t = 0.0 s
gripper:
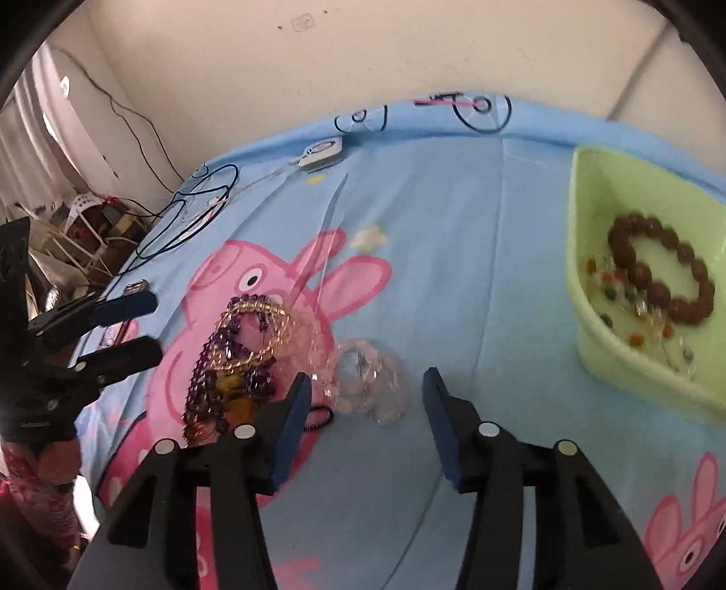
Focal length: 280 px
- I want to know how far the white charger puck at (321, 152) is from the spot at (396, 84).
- Approximately 13.7 centimetres.
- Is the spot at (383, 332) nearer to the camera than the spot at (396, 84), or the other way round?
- The spot at (383, 332).
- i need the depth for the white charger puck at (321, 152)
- Approximately 32.0 centimetres.
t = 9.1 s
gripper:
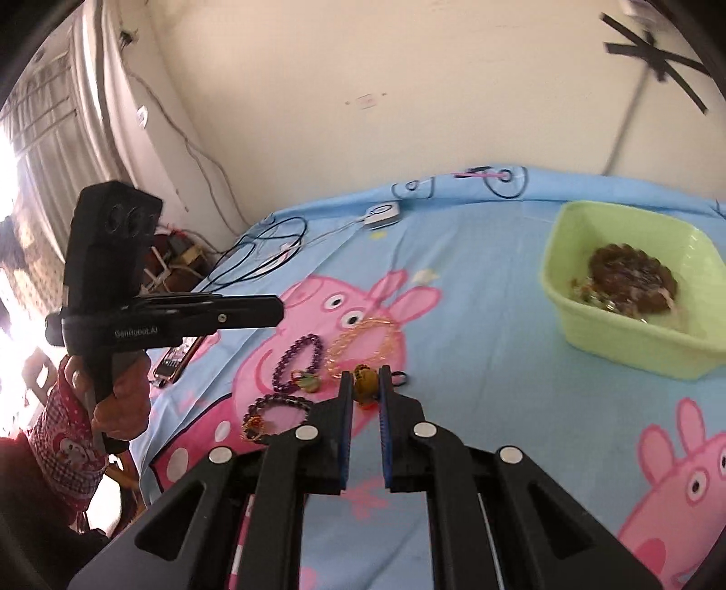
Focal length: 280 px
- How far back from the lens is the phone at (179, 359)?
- Approximately 33.7 centimetres.
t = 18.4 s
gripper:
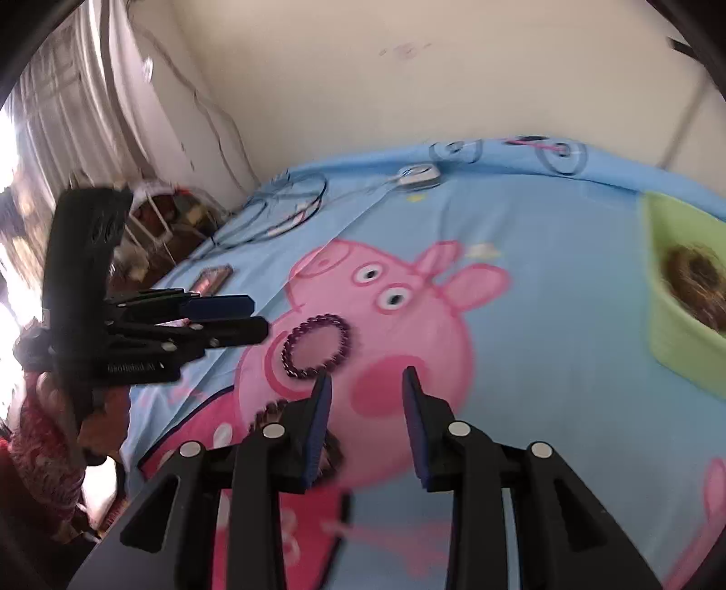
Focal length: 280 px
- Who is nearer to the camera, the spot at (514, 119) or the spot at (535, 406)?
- The spot at (535, 406).
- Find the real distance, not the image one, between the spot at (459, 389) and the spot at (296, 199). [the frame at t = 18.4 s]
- Approximately 45.6 centimetres.
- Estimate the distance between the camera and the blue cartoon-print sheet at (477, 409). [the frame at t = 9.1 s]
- Approximately 15.7 centimetres.
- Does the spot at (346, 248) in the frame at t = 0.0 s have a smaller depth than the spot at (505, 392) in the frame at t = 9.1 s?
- No.
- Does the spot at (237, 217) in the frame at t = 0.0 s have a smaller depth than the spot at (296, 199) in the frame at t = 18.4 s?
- Yes.
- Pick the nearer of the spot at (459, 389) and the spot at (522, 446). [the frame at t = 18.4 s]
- The spot at (522, 446).
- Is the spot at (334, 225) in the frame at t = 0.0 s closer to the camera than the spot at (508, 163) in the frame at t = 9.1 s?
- Yes.
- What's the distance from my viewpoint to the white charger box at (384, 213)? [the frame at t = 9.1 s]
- Approximately 43.9 centimetres.
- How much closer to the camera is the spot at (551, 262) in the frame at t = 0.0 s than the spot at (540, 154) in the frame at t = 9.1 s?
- 16.1 centimetres.
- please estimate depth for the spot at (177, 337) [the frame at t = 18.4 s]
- Approximately 12.5 centimetres.
